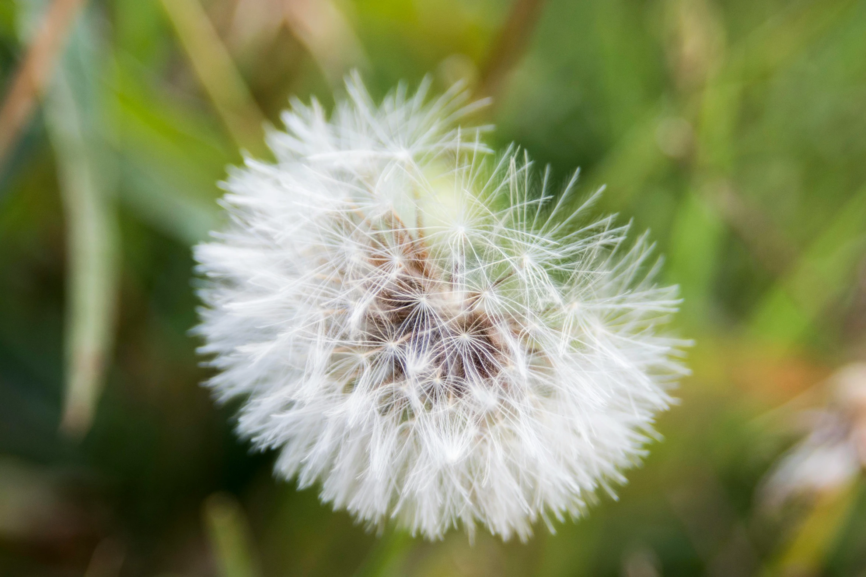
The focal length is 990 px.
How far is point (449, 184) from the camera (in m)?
0.085
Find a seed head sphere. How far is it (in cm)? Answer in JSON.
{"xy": [430, 319], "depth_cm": 8.0}
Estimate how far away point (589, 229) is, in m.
0.082
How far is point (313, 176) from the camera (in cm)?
8.6
